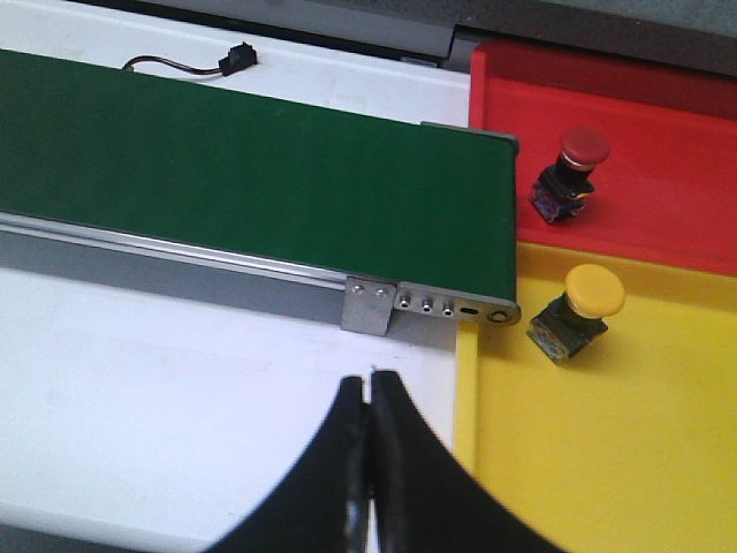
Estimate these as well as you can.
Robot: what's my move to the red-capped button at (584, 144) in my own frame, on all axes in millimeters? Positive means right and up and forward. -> [+162, +3, +342]
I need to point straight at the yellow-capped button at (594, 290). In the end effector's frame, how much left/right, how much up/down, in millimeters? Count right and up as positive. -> [+141, -72]
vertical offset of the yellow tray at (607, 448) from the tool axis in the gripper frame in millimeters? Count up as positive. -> -178
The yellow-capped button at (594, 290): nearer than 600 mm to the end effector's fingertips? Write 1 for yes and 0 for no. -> 1
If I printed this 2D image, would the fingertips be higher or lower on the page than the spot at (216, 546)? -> higher
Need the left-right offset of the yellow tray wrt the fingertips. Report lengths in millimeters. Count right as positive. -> +156
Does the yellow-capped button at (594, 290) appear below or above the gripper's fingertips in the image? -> above
